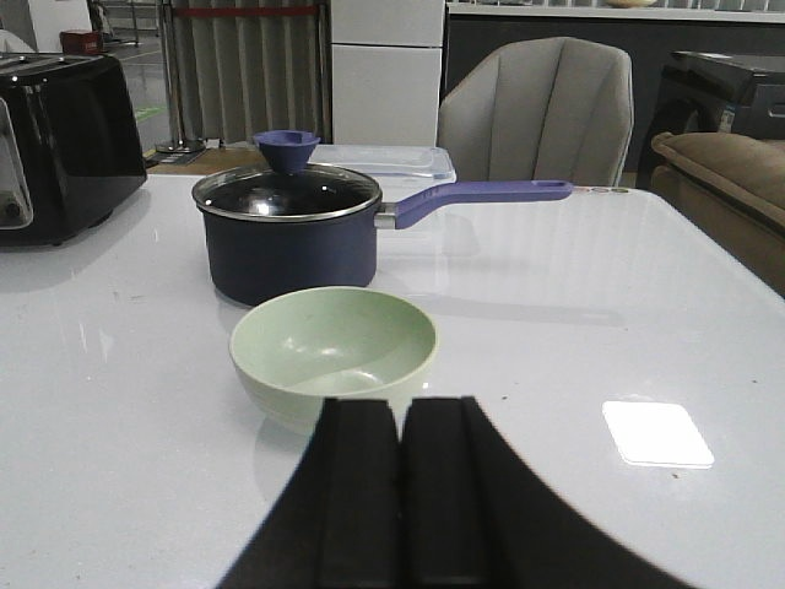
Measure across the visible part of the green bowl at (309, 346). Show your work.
Actual size ≈ 13.1 cm
Opposite edges: (238, 374), (437, 335)
Size in pixels = √((437 − 238)² + (374 − 335)²) = 203 px
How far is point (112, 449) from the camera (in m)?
0.378
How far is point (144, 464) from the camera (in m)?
0.367
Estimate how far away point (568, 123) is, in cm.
154.0
